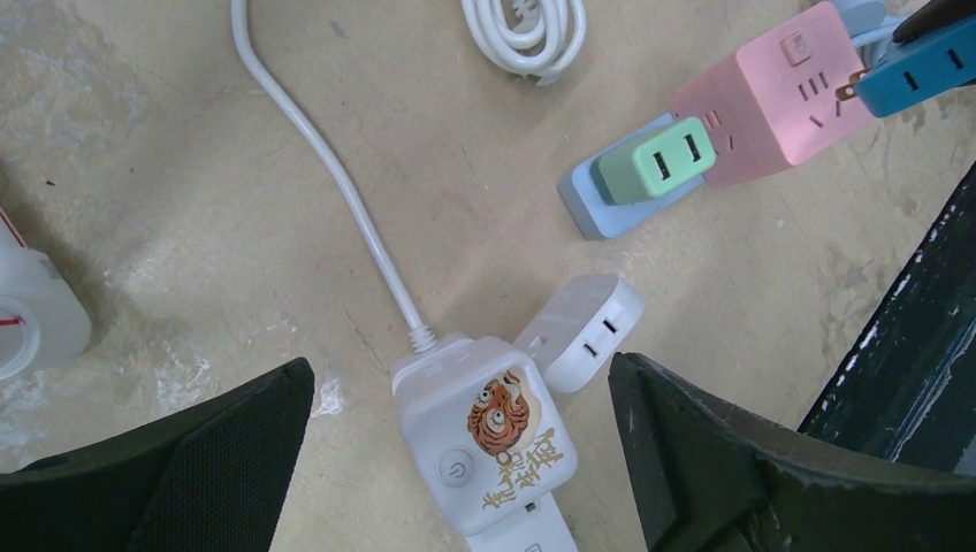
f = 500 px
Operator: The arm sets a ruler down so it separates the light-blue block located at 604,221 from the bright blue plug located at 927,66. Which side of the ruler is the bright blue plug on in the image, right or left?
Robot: Right
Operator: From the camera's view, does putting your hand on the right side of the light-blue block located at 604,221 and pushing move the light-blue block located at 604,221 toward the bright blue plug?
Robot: No
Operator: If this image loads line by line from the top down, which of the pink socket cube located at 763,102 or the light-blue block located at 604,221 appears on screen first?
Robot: The pink socket cube
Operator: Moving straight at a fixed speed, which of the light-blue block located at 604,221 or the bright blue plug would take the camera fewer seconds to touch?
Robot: The bright blue plug
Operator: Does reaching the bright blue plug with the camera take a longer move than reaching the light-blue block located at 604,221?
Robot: No
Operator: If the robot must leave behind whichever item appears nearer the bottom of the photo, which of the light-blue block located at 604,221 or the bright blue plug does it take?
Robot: The bright blue plug
